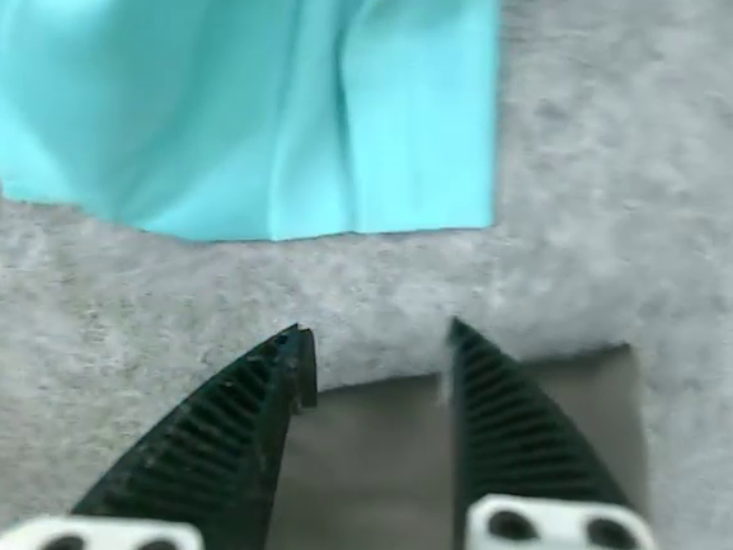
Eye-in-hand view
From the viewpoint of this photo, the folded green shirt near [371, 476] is 0.184 m away.
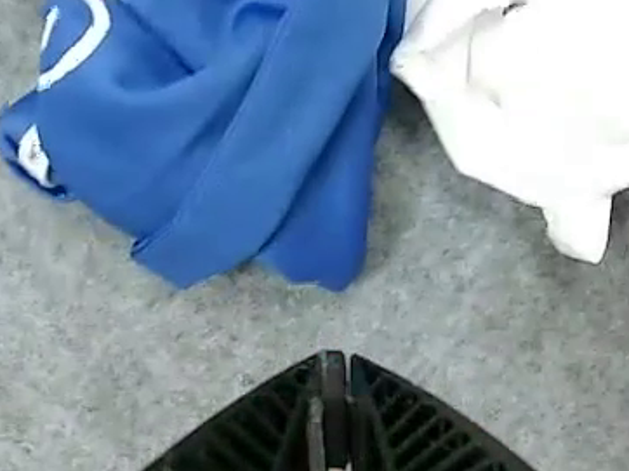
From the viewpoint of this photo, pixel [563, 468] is 0.258 m away.
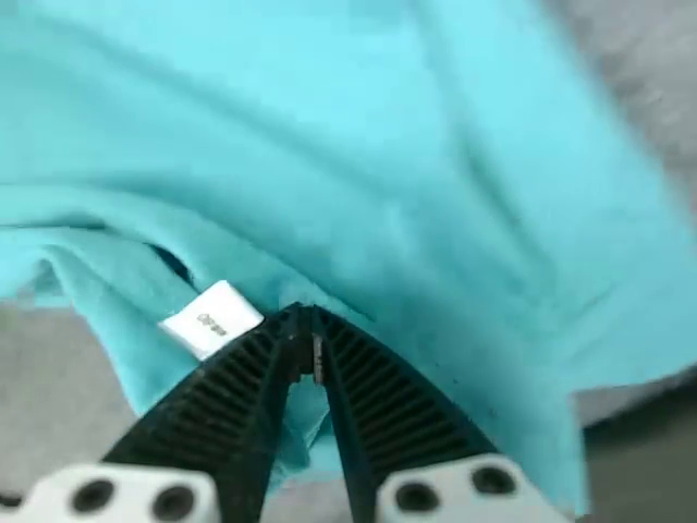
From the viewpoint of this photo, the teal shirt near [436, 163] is 0.120 m away.
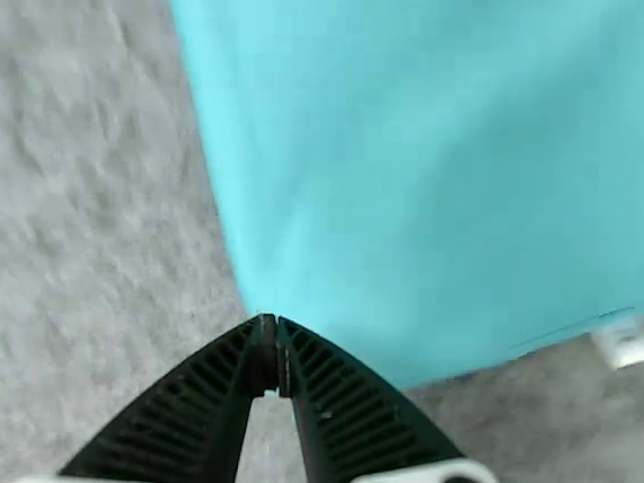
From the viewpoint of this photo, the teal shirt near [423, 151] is 0.179 m away.
